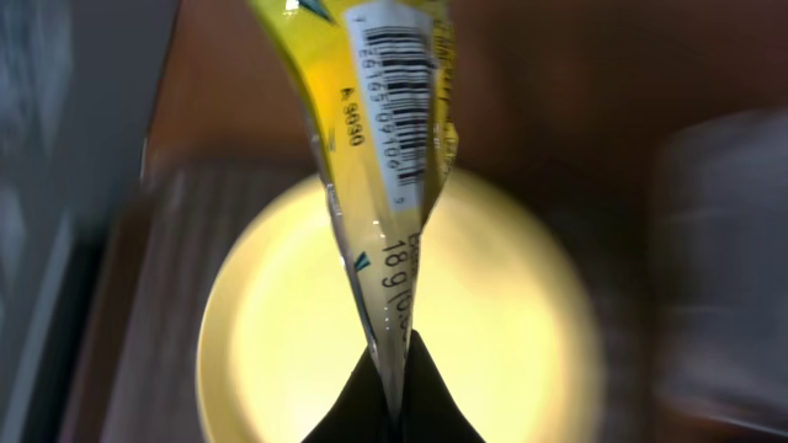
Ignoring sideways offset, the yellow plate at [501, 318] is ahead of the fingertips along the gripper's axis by 8.8 centimetres.
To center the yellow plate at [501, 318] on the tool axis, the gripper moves 5.5 centimetres right and 5.6 centimetres down.
